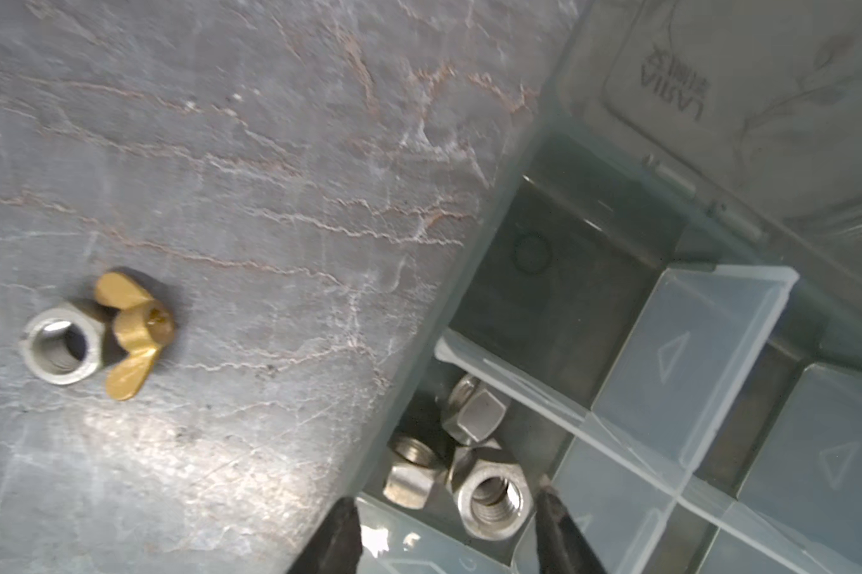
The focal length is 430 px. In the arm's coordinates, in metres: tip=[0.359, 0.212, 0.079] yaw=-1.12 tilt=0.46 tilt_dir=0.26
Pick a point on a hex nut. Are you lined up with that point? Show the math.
Hex nut: pixel (488, 485)
Spot straight below the gripper: (433, 426)
Error right in the picture ≈ 0.019 m
Error up in the picture ≈ -0.016 m
Picture right, in the arm's axes = (cos(yaw), sin(yaw)) = (cos(-1.12), sin(-1.12)) = (0.436, -0.900)
Picture up, in the arm's axes = (-sin(yaw), cos(yaw)) = (0.900, 0.436)
Move = error right × picture right + error up × picture up = 0.019 × (0.436, -0.900) + (-0.016) × (0.900, 0.436) = (-0.006, -0.024) m
Goal = tip + move = (0.359, 0.212) + (-0.006, -0.024) = (0.353, 0.188) m
Distance to move = √((-0.006)² + (-0.024)²) = 0.025 m
Lined up (within 0.02 m)? 0.025 ≥ 0.02, so no
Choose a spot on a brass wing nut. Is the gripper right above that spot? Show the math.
Brass wing nut: pixel (142, 327)
Spot straight below the gripper: (433, 426)
Error right in the picture ≈ -0.095 m
Error up in the picture ≈ 0.036 m
Picture right, in the arm's axes = (cos(yaw), sin(yaw)) = (cos(-1.12), sin(-1.12)) = (0.436, -0.900)
Picture up, in the arm's axes = (-sin(yaw), cos(yaw)) = (0.900, 0.436)
Move = error right × picture right + error up × picture up = -0.095 × (0.436, -0.900) + 0.036 × (0.900, 0.436) = (-0.009, 0.101) m
Goal = tip + move = (0.359, 0.212) + (-0.009, 0.101) = (0.350, 0.313) m
Distance to move = √((-0.009)² + 0.101²) = 0.101 m
Lined up (within 0.02 m)? 0.101 ≥ 0.02, so no
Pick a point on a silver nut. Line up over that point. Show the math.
Silver nut: pixel (62, 343)
Spot straight below the gripper: (433, 426)
Error right in the picture ≈ -0.127 m
Error up in the picture ≈ 0.031 m
Picture right, in the arm's axes = (cos(yaw), sin(yaw)) = (cos(-1.12), sin(-1.12)) = (0.436, -0.900)
Picture up, in the arm's axes = (-sin(yaw), cos(yaw)) = (0.900, 0.436)
Move = error right × picture right + error up × picture up = -0.127 × (0.436, -0.900) + 0.031 × (0.900, 0.436) = (-0.027, 0.128) m
Goal = tip + move = (0.359, 0.212) + (-0.027, 0.128) = (0.332, 0.340) m
Distance to move = √((-0.027)² + 0.128²) = 0.131 m
Lined up already (within 0.02 m)? 0.131 ≥ 0.02, so no
